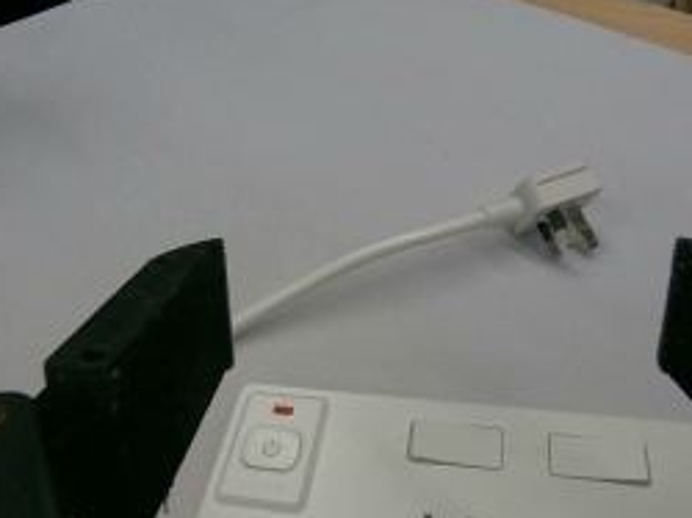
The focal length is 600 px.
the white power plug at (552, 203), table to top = 1.4 inches
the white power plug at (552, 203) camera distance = 10.1 inches
